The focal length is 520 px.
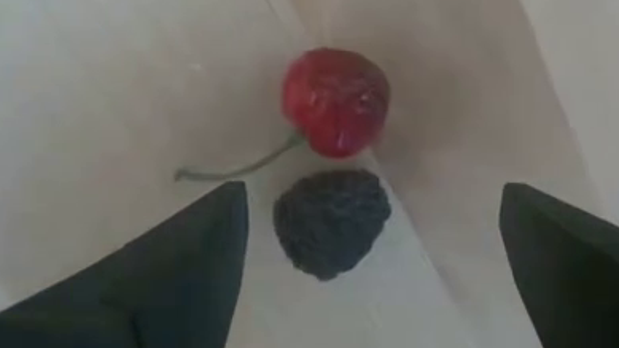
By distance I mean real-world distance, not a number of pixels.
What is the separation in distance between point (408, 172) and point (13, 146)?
0.304 feet

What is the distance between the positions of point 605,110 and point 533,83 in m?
0.022

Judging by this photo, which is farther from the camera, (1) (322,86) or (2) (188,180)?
(2) (188,180)

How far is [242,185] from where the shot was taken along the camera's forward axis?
11.4 centimetres

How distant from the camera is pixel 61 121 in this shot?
11.8 centimetres

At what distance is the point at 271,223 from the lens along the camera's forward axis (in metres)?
0.131

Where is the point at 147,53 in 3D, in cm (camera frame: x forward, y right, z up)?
(11.5, -3.6, 2.7)

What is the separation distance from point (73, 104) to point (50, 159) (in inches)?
0.57

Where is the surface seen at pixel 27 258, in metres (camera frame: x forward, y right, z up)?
(0.128, -0.067, -0.020)

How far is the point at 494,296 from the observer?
146 millimetres

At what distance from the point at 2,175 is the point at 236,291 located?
0.062m

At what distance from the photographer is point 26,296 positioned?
0.131m

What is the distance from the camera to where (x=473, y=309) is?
146mm

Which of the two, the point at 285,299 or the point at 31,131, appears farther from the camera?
the point at 285,299

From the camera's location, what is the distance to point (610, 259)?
2.83 inches

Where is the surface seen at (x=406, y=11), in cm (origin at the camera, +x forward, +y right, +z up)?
(11.8, 2.3, 3.8)

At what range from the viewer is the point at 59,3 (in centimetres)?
11.0

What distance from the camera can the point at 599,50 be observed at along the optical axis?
12.6 centimetres

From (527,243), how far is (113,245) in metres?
0.094

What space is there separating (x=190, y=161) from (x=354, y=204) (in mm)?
40
